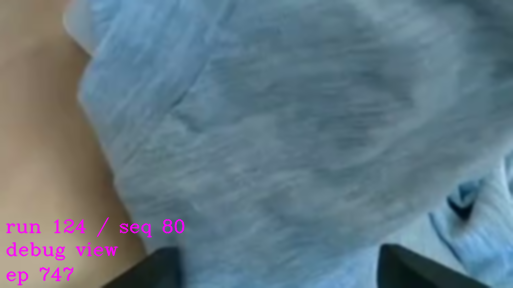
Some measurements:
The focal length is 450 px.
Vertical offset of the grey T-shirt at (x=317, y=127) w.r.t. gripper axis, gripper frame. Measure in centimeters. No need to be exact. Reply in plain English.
That's 4 centimetres up, gripper frame.
